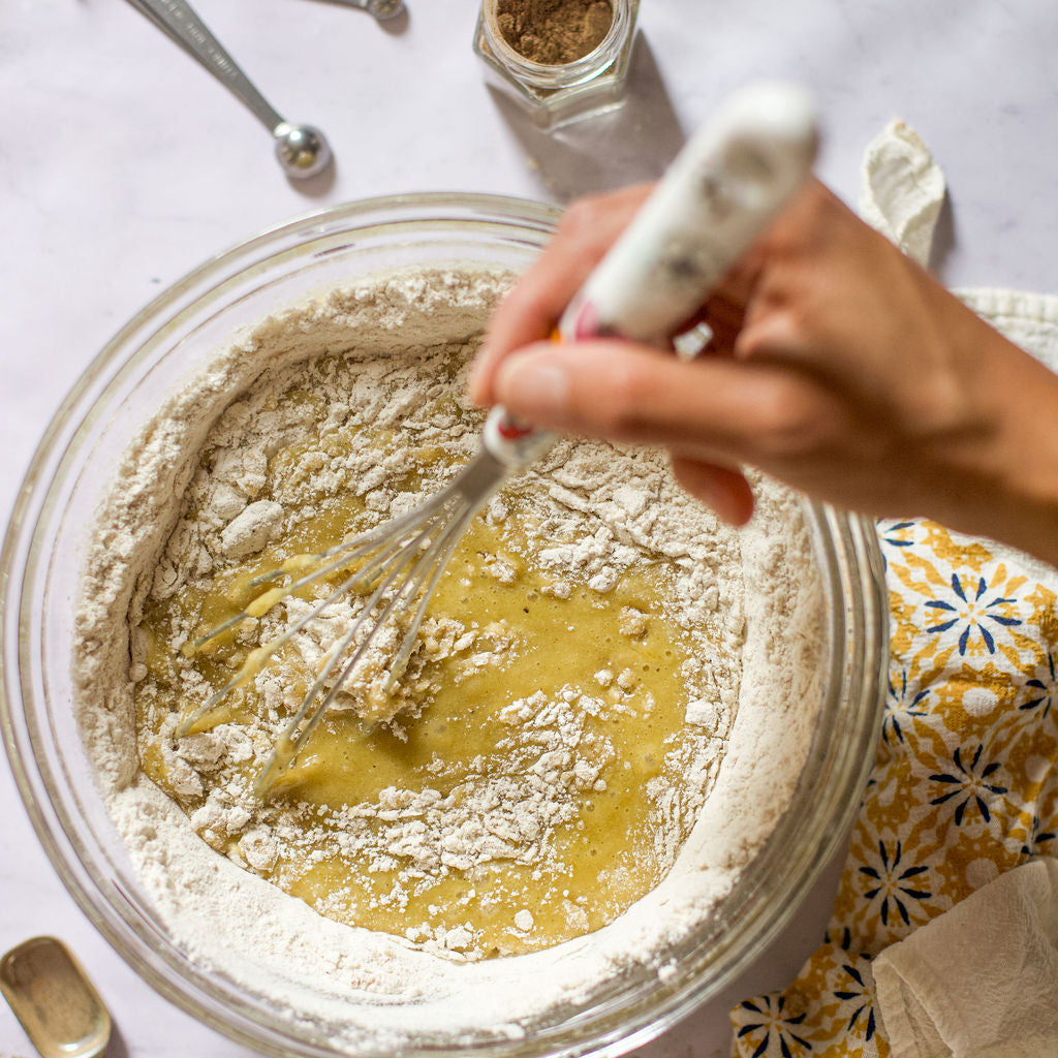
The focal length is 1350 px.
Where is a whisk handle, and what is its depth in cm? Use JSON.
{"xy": [685, 234], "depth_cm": 31.8}
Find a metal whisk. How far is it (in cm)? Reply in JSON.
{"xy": [610, 306], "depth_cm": 34.0}
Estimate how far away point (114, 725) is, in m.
0.501
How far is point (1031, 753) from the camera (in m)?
0.504
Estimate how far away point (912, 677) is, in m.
0.508
